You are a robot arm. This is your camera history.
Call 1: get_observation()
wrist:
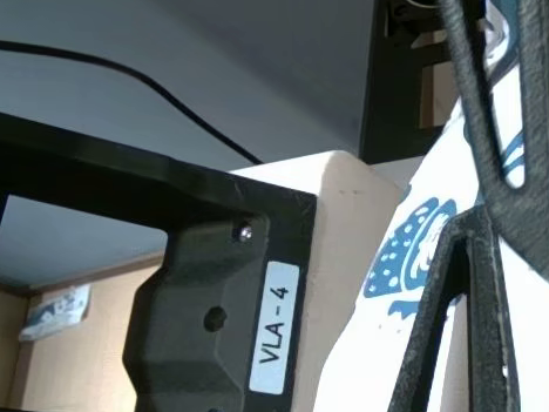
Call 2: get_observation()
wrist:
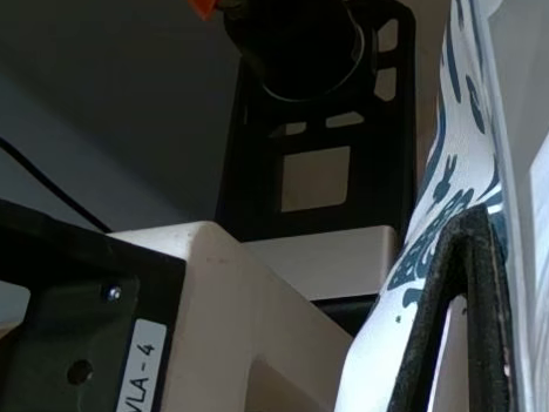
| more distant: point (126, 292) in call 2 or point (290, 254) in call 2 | point (290, 254) in call 2 |
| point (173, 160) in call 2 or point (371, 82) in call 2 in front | point (371, 82) in call 2 |
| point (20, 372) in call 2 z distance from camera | 255 millimetres |
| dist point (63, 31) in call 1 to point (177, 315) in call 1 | 847 millimetres |
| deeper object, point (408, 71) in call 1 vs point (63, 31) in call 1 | point (63, 31) in call 1 |
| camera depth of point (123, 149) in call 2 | 1093 millimetres |
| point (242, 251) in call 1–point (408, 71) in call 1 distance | 352 millimetres |
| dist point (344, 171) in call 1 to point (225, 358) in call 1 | 78 millimetres |
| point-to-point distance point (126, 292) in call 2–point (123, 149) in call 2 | 851 millimetres |
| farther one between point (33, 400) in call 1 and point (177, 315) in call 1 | point (33, 400) in call 1 |
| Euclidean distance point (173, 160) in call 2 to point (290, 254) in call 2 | 604 millimetres |
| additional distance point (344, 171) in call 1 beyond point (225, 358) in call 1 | 38 millimetres |
